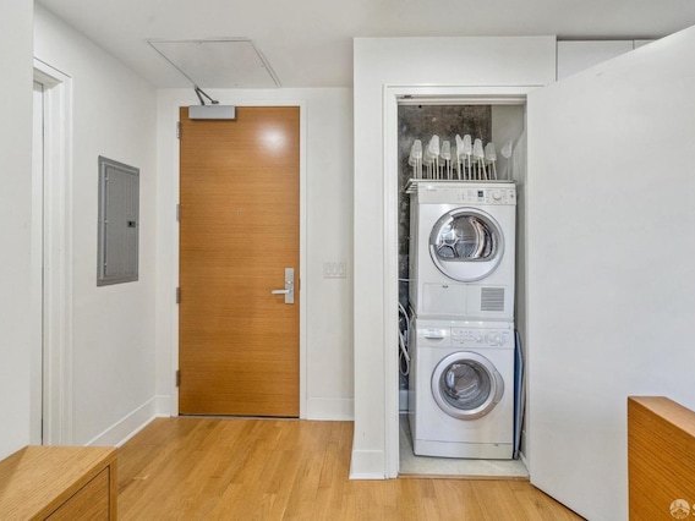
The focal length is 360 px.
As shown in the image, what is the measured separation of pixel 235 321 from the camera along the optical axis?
2.84 meters

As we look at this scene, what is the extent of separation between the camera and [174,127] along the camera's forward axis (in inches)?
113

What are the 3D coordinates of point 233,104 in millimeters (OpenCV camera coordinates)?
(-882, -1209, 2839)

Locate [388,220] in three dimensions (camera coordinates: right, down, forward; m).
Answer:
(0.24, -0.23, 2.09)

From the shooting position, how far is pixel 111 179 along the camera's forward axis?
2.37m

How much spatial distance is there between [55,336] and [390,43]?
8.17 ft

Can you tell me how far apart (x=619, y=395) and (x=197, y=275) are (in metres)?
2.77

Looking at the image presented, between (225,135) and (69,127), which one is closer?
(69,127)

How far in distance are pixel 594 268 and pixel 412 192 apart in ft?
3.80

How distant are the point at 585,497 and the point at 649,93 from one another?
74.1 inches

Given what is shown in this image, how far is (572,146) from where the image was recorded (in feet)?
5.86

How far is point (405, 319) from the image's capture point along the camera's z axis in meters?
2.57

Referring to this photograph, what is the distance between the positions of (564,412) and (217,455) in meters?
2.03

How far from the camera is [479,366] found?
87.6 inches

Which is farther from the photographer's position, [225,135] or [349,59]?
[225,135]

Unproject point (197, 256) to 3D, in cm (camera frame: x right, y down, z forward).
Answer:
(-117, -3, 287)

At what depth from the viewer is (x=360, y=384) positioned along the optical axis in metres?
2.10

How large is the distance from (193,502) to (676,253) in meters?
2.53

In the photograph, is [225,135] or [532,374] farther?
[225,135]

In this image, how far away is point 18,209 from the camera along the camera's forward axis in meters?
0.89

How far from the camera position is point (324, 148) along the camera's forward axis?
2.80m

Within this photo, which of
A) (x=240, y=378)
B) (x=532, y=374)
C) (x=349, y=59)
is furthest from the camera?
(x=240, y=378)

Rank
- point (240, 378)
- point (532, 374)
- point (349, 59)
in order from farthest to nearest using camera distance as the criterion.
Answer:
point (240, 378) > point (349, 59) > point (532, 374)
